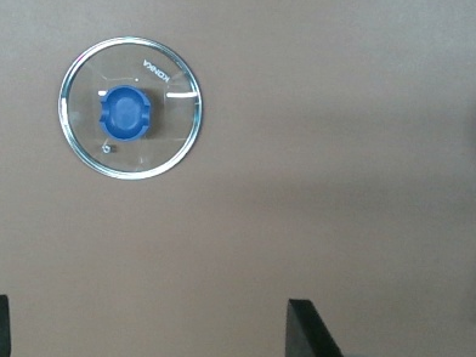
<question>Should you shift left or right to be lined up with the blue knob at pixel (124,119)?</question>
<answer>left</answer>
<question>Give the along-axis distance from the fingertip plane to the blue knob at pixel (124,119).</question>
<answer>14.4 in</answer>
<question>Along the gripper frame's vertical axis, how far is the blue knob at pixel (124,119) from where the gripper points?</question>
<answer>up: 2.5 in</answer>
